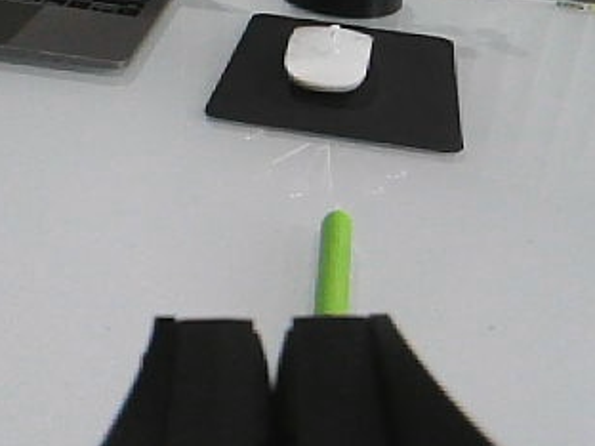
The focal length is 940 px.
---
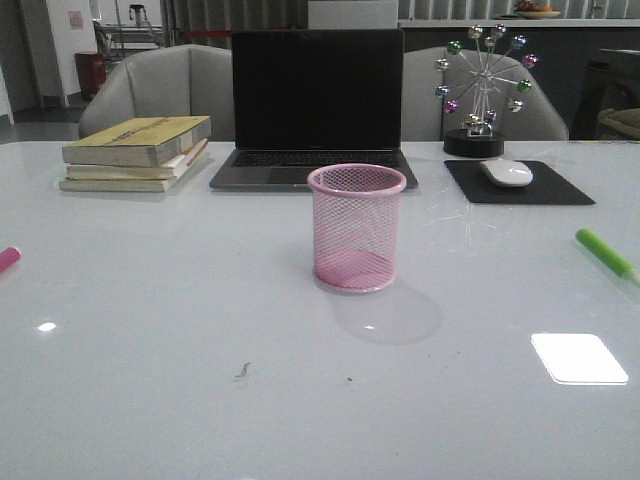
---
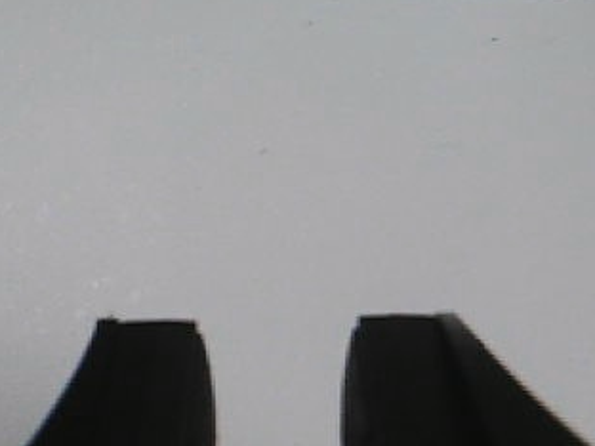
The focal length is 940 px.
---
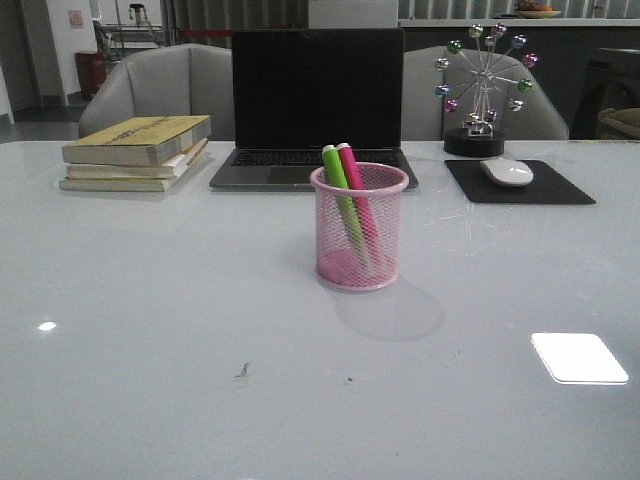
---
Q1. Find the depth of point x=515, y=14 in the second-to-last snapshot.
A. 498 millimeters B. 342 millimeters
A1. A

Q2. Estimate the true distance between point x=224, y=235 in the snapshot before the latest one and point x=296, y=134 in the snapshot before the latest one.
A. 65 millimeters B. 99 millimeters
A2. A

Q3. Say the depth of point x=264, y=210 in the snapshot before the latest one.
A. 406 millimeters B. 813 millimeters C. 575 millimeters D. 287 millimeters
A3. A

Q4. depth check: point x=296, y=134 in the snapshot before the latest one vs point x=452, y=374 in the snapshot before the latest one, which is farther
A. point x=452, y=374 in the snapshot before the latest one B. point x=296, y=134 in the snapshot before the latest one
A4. B

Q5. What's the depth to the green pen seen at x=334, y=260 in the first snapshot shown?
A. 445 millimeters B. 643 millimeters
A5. A

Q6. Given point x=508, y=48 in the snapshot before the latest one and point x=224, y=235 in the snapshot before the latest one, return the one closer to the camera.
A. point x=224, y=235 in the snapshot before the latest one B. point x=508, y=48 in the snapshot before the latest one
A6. A

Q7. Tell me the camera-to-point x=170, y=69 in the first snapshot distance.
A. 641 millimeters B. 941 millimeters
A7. A

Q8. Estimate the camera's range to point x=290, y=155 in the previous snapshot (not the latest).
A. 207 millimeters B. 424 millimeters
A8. B

